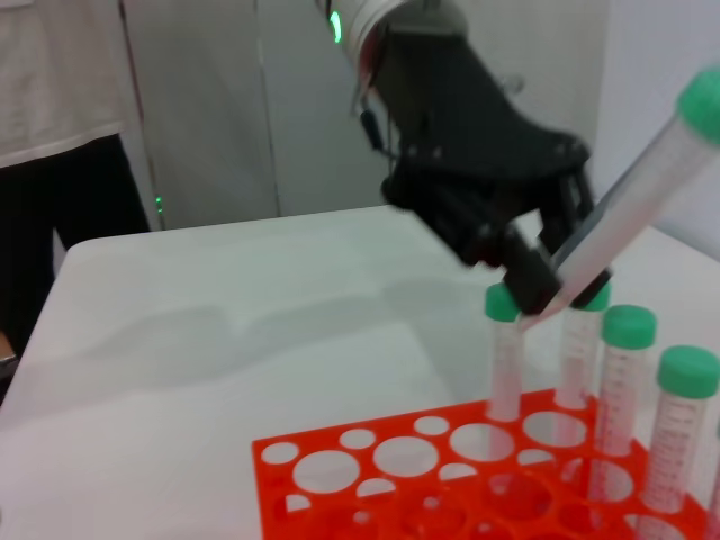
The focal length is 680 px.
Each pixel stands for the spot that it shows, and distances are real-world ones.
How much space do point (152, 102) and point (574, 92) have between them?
52.43 inches

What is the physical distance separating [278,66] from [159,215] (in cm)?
60.0

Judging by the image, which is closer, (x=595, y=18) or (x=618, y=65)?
(x=618, y=65)

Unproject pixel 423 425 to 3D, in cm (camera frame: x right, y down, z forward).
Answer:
(2.7, 7.4, 32.8)

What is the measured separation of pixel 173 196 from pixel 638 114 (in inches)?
65.53

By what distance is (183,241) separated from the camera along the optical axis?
740 millimetres

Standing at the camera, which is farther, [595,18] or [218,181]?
[218,181]

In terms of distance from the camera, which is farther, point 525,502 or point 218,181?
point 218,181

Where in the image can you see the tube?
(641,181)

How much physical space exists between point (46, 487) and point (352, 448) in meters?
0.19

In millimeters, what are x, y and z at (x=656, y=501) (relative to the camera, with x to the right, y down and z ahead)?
(113, 90, 269)

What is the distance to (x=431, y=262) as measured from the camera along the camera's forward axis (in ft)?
2.24

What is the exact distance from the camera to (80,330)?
561 mm

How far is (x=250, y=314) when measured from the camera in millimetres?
583

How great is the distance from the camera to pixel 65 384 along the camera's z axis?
488 millimetres

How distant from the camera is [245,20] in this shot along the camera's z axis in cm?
194.6

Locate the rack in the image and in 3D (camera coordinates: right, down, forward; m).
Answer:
(338, 473), at (-0.017, 0.115, 0.391)

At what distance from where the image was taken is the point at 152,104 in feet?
6.62

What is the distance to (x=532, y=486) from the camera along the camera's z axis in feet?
0.97
